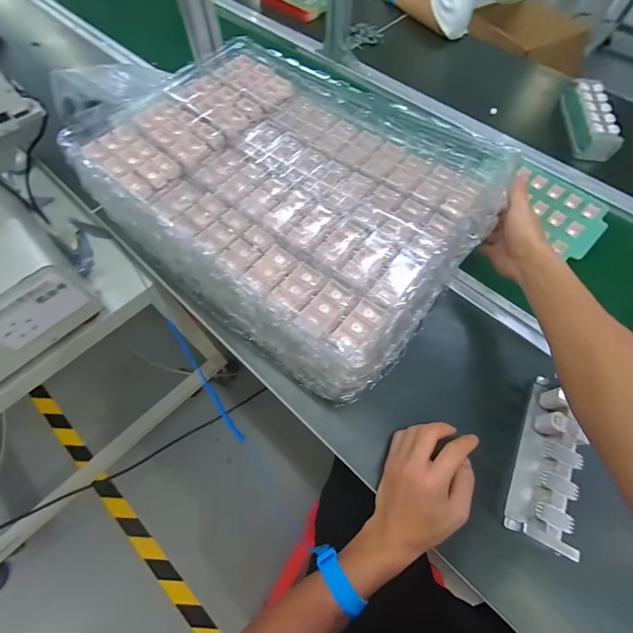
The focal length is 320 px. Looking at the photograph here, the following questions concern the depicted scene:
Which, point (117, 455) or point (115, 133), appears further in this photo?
point (117, 455)

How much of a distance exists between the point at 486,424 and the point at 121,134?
0.658m

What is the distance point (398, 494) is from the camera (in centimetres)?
33.4

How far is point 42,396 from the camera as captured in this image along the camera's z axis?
1143mm

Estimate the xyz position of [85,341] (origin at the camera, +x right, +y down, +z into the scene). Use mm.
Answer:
(-416, 44, 570)

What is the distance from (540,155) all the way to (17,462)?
166.2cm

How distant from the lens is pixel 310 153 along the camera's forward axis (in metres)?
0.459

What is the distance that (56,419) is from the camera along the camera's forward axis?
3.819ft

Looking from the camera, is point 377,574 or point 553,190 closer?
point 377,574

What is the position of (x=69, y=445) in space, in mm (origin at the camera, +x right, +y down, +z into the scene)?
(-845, 440, 1082)

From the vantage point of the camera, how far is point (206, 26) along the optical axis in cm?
50.5

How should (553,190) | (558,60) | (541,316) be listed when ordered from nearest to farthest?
(541,316)
(553,190)
(558,60)

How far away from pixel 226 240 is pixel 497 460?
0.464 meters

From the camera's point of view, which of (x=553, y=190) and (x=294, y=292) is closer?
(x=294, y=292)

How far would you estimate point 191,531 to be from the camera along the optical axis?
0.983 m

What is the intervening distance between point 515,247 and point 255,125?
408mm

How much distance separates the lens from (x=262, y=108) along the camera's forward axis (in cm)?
47.9

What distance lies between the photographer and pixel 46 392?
44.58 inches

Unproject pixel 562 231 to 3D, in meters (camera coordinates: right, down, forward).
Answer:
(0.405, -0.139, 0.520)

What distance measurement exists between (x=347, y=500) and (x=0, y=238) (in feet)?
2.162

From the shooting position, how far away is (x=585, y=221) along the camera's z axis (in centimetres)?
52.8

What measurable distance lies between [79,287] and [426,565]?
0.650 metres

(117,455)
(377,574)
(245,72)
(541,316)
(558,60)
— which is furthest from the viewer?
(558,60)
